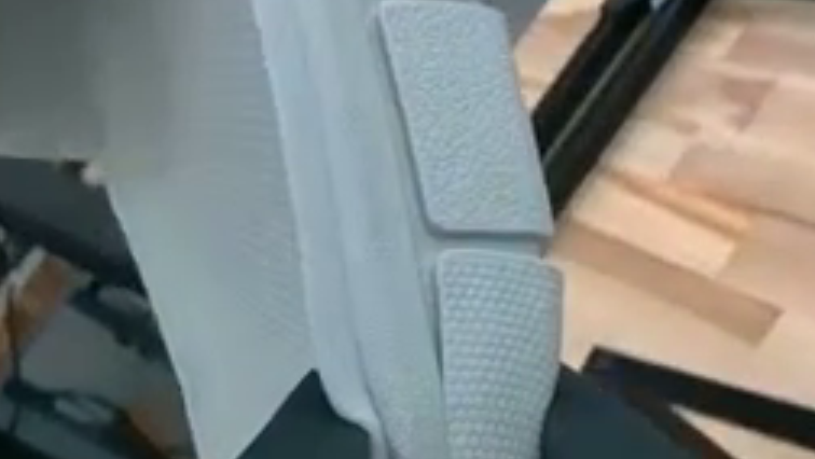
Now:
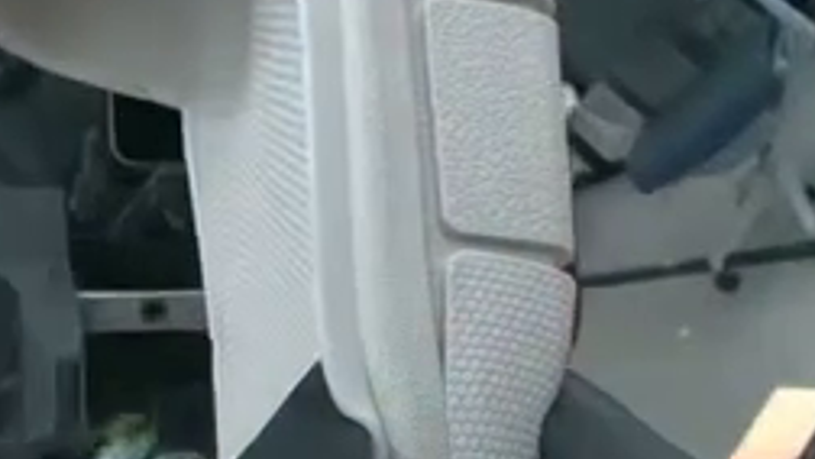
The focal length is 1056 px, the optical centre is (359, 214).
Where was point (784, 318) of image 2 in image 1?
out of view
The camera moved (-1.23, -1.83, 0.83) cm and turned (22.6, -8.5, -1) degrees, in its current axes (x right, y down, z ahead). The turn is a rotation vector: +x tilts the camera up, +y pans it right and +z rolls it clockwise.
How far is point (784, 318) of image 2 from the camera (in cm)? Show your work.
Match in image 1: out of view, so can't triangulate
Depth by eye ≈ 273.1 cm
